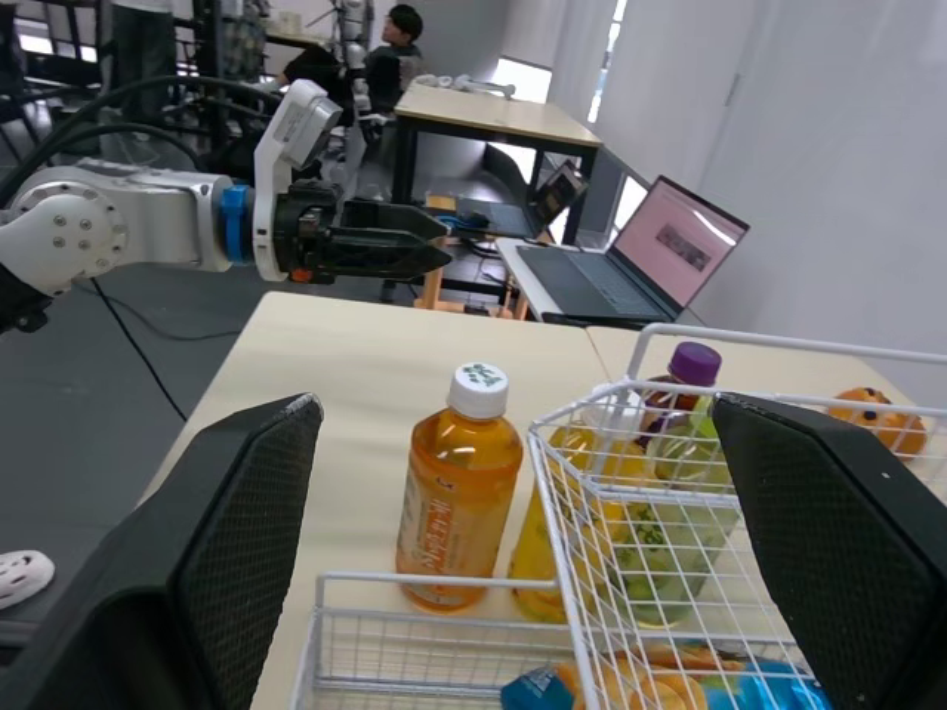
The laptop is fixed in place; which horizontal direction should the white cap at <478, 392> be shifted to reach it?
Right.
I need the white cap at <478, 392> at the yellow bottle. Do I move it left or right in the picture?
Right.
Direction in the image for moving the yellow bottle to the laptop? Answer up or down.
Up.
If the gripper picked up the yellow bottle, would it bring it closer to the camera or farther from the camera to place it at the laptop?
Farther.
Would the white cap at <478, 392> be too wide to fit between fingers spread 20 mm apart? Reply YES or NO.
YES.
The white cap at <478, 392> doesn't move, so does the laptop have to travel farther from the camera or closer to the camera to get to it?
Closer.
